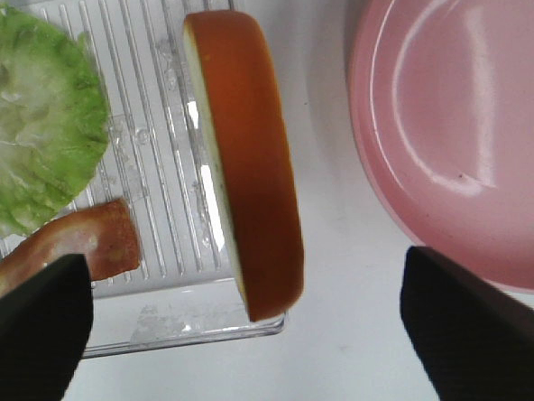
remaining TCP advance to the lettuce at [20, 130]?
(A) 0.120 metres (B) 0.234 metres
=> (A) 0.120 metres
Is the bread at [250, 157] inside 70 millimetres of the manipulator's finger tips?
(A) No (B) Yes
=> (B) Yes
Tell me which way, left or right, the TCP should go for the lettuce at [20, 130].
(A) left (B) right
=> (A) left
